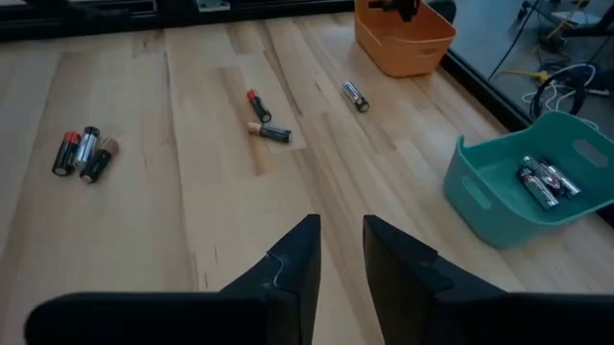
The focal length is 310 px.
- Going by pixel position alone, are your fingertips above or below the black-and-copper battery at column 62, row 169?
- In the shot, the fingertips are below the black-and-copper battery at column 62, row 169.
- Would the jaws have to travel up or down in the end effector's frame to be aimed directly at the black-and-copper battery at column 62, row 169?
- Shift down.
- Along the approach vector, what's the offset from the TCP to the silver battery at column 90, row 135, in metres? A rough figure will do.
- 0.21 metres from the fingertips.
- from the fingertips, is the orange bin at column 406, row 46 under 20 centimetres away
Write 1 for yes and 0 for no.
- 0
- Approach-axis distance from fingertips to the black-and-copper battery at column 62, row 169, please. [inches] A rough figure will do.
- 7 inches forward.
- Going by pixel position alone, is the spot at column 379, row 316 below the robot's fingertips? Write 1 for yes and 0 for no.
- 1.
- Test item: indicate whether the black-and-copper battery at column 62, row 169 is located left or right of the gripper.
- The black-and-copper battery at column 62, row 169? left.
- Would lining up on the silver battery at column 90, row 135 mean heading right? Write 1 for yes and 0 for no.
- 0
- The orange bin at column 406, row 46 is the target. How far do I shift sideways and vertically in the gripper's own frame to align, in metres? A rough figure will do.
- You'd move 0.11 metres right and 0.07 metres up.
